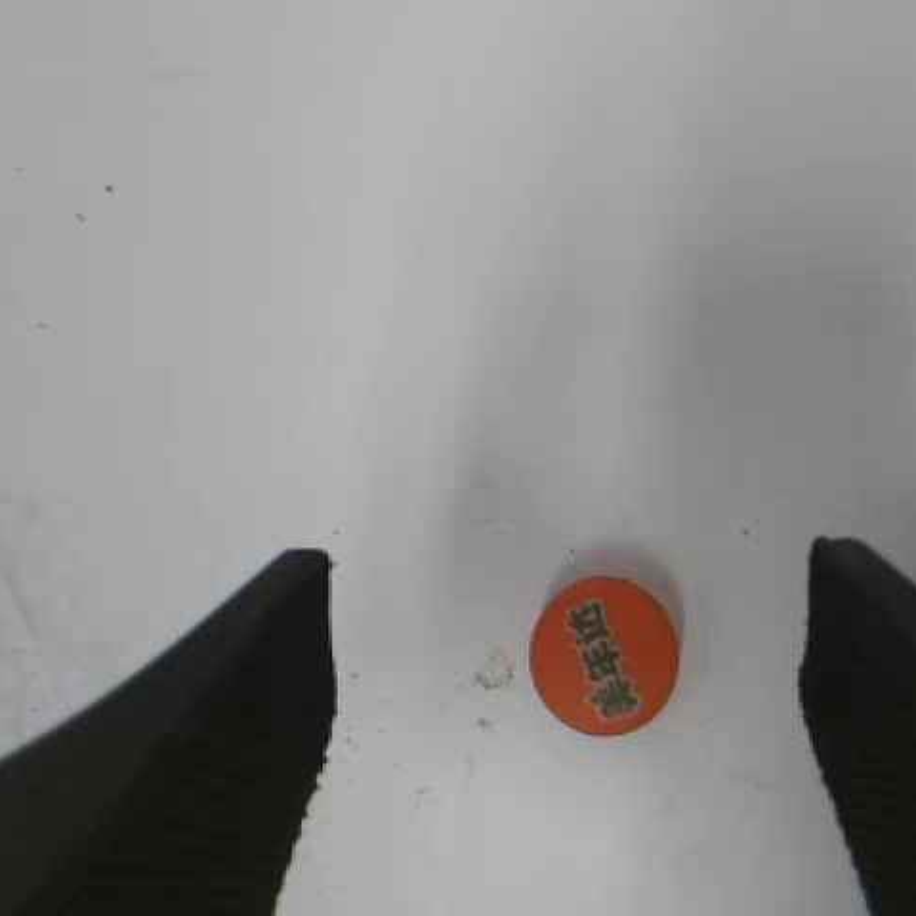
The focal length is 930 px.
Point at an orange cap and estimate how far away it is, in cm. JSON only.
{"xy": [603, 649], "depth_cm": 16.9}
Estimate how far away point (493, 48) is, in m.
0.20
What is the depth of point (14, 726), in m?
0.19
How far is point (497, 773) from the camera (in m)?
0.18
